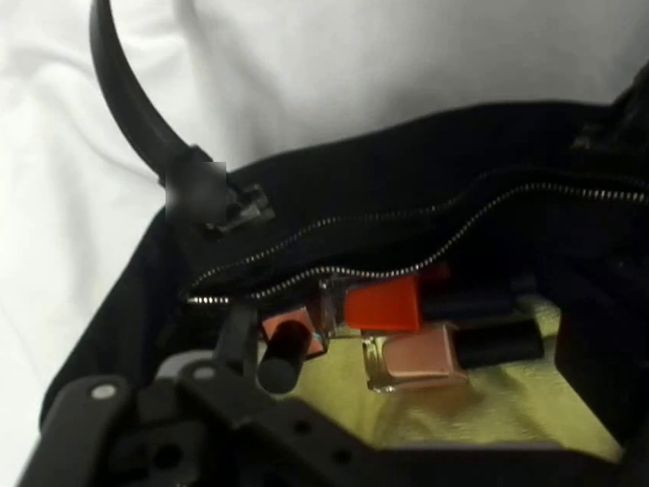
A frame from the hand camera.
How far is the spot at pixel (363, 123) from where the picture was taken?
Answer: 0.272 m
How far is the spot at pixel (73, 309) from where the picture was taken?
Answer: 0.337 m
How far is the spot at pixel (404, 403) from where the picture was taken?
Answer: 0.271 m
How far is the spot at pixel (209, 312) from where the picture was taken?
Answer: 0.228 m
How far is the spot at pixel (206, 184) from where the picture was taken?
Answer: 0.182 m
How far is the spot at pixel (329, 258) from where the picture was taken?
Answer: 0.227 m
